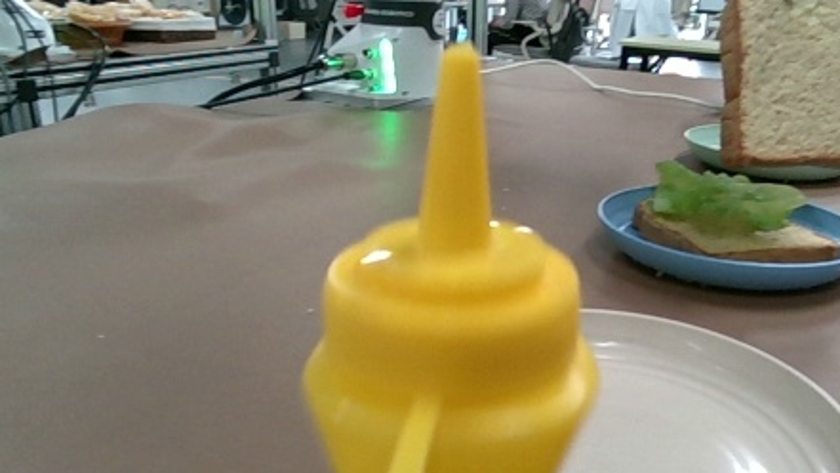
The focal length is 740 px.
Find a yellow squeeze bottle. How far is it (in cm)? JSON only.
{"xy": [450, 372], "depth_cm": 9.1}
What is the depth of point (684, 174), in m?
0.580
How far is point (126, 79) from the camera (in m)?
1.599
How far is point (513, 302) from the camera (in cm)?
9.4
